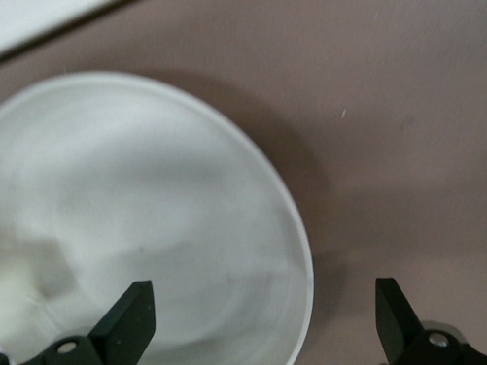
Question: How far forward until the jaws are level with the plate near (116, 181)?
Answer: 50 millimetres

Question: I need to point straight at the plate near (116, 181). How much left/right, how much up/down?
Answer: 85 millimetres to the left / 37 millimetres up

